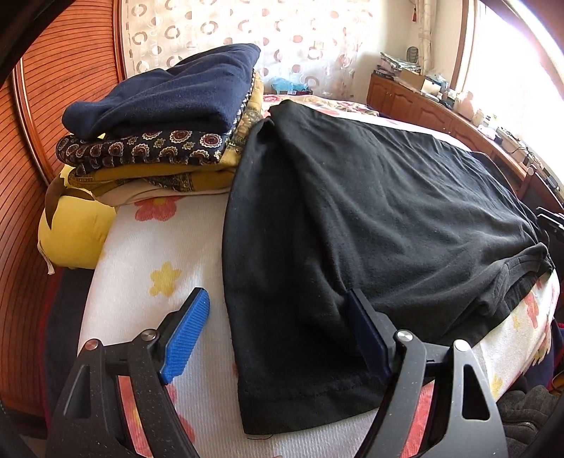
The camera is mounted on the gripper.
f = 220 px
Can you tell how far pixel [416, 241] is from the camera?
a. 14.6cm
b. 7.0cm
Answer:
a.
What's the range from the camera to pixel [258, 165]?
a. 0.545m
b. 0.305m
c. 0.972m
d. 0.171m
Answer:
d.
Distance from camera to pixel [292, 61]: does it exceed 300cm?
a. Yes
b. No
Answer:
b.
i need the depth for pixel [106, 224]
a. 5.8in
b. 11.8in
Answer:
b.
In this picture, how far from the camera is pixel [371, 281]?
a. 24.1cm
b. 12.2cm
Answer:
b.
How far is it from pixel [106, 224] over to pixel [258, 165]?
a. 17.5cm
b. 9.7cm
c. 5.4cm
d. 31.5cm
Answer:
d.
